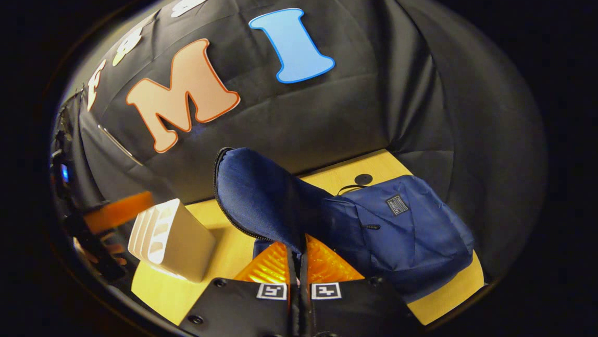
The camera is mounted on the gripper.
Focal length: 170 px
For this image, is the camera closer to the bag at pixel 399,231 or not, when compared with the white rack at pixel 172,239? Return a boolean. True
Out of the spot at pixel 205,182 and the spot at pixel 251,221, which one is the farther away? The spot at pixel 205,182
What is the direct line distance between the white rack at pixel 172,239 and the spot at pixel 414,216? Roughly 0.521m
Which is the more distant of the spot at pixel 333,154 and the spot at pixel 201,98? The spot at pixel 333,154
